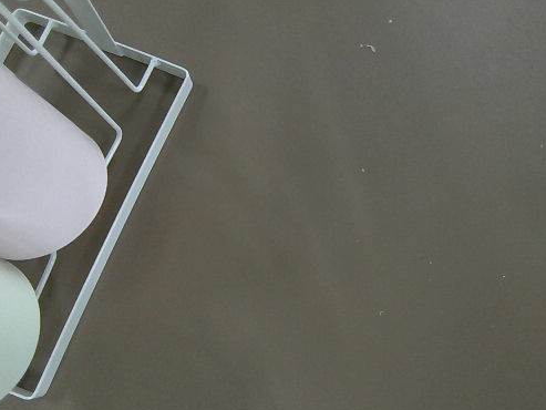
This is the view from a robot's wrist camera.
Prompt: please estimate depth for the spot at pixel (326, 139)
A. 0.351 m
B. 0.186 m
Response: A. 0.351 m

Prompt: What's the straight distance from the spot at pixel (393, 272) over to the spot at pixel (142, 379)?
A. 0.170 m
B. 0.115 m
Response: A. 0.170 m

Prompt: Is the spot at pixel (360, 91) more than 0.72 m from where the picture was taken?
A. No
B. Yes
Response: A. No

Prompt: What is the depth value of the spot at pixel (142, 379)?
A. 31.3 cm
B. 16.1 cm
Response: A. 31.3 cm

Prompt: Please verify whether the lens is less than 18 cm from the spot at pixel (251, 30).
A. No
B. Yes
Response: A. No

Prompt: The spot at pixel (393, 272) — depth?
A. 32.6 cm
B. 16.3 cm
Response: A. 32.6 cm

